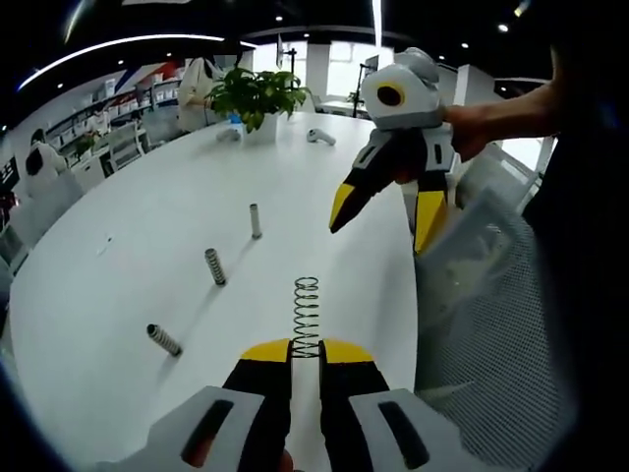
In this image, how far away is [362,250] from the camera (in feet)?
1.04

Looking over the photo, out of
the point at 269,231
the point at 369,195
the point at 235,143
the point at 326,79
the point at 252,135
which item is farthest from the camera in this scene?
the point at 326,79

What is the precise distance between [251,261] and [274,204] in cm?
15.4

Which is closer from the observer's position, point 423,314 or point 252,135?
point 423,314

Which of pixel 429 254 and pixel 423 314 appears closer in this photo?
pixel 423 314

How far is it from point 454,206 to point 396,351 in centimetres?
122.0

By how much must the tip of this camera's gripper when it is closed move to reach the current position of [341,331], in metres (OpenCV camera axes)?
(0.032, 0.039, 0.101)

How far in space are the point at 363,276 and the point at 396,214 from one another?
195mm

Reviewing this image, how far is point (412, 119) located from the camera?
0.502ft

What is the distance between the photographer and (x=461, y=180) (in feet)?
3.12

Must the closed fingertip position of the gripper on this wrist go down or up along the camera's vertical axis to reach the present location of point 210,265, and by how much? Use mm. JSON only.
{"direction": "up", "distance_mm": 33}

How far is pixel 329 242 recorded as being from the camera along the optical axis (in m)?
0.33

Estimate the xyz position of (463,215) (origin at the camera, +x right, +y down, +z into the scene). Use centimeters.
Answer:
(22.1, -4.1, 23.6)

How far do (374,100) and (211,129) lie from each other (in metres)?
1.31

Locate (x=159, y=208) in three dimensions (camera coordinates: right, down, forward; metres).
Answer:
(-0.343, -0.082, 0.382)

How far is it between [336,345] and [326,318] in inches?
5.36

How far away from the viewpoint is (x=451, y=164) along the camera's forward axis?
0.420 ft

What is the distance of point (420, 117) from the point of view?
14.6cm

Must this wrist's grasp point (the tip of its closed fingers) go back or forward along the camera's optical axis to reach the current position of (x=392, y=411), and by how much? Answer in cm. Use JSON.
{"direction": "back", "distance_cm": 7.0}

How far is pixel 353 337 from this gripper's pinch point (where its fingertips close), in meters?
0.12

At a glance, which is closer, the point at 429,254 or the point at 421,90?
the point at 421,90

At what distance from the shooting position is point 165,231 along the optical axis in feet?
1.06

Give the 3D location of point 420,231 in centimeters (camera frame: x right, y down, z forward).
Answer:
(7.6, -0.9, 12.7)

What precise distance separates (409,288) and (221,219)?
33.4 cm

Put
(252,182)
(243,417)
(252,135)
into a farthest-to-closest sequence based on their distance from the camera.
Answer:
(252,135) > (252,182) > (243,417)

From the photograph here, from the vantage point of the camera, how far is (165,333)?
0.507 feet

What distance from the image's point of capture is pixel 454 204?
1066 millimetres
